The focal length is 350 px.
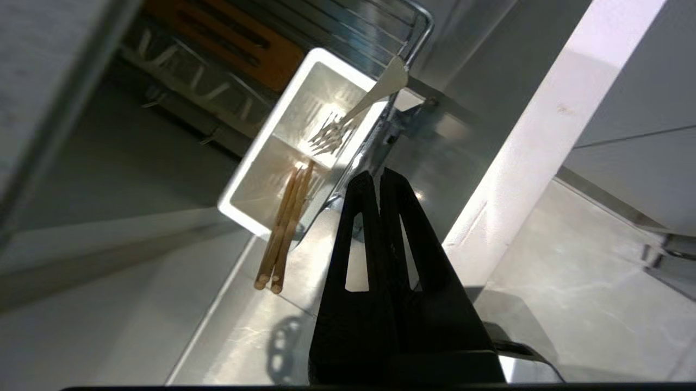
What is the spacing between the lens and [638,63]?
13.89 inches

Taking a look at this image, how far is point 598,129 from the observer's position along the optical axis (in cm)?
51.9

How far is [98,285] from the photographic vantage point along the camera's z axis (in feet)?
0.717

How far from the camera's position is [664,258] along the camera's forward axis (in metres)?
0.768

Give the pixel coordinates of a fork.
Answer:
(358, 105)

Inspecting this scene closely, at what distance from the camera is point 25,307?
168 mm

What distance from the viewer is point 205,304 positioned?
45.0 centimetres

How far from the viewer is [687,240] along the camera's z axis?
2.380ft

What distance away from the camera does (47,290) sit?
17.9 cm
